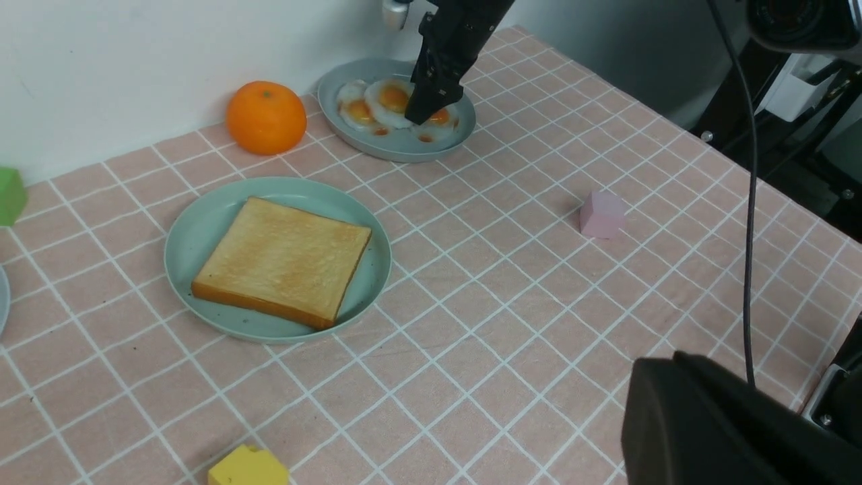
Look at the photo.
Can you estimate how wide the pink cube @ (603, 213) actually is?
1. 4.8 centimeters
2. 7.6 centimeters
1
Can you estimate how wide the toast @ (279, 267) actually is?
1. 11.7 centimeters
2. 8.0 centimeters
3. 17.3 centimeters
1
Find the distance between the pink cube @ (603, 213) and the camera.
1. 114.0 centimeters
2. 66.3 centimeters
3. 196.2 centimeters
2
